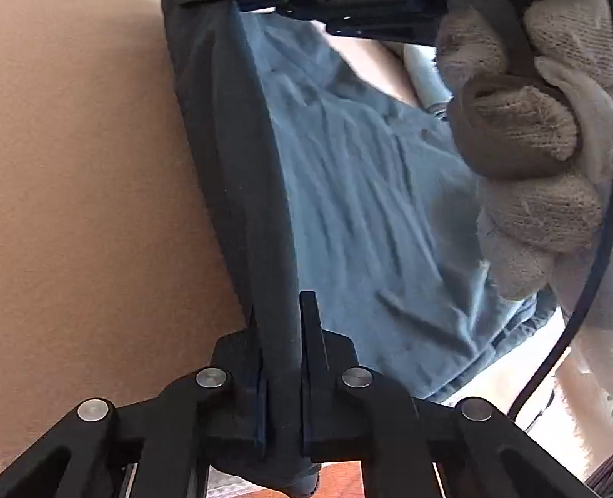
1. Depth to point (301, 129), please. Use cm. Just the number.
21.6
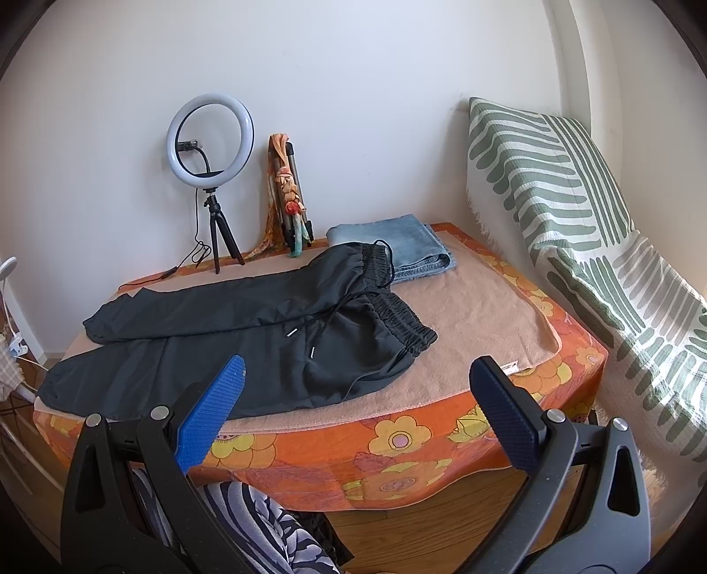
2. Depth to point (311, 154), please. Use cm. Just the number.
68.9
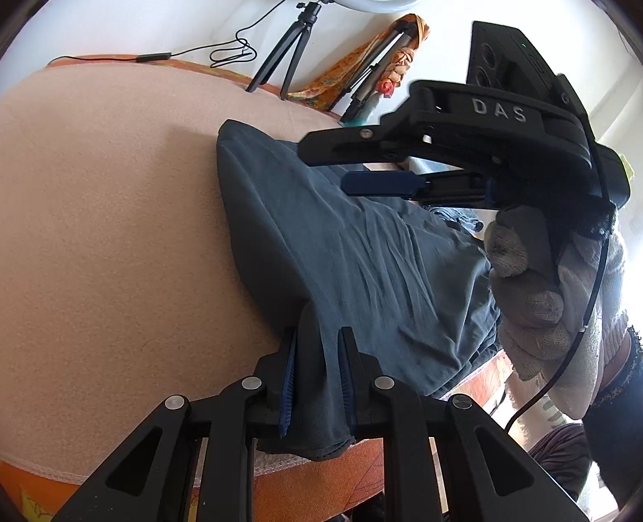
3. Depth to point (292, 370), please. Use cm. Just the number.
9.0
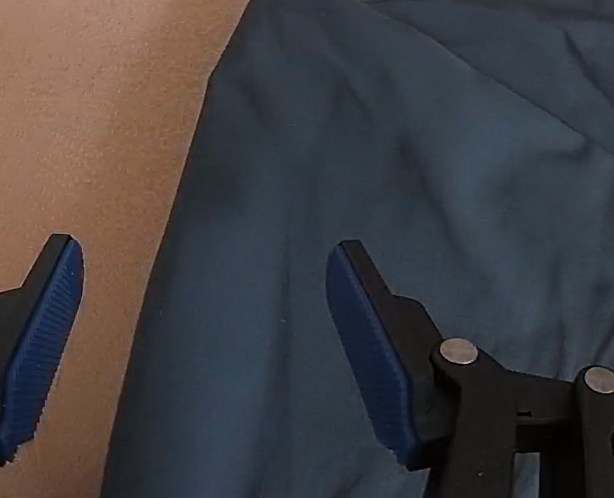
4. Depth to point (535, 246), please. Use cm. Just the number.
15.9
